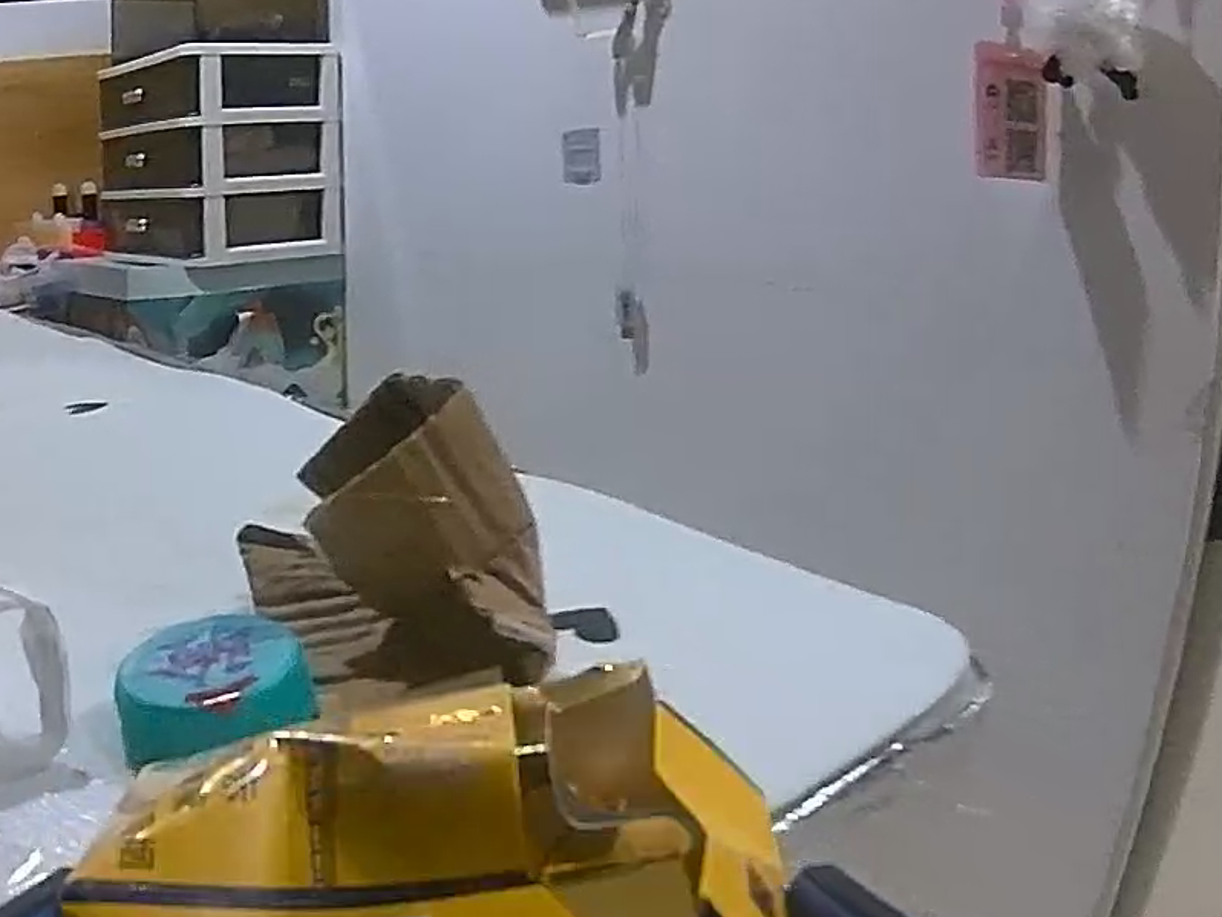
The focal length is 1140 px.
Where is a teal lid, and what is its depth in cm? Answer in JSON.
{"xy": [213, 682], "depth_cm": 26.6}
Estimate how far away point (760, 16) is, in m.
0.890
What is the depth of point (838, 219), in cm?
89.3
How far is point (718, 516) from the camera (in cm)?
109.9
